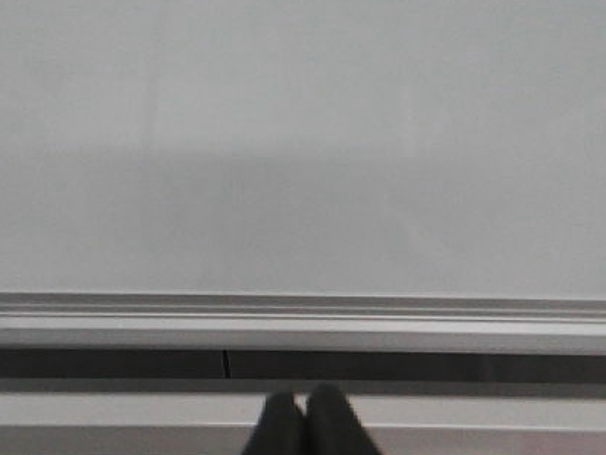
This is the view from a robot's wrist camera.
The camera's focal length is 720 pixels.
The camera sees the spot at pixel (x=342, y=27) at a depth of 221 mm.
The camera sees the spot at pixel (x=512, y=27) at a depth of 221 mm.
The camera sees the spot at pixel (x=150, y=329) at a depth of 220 mm.
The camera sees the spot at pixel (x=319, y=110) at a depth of 235 mm.
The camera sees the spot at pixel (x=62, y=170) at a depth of 246 mm.
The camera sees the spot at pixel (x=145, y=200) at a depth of 249 mm.
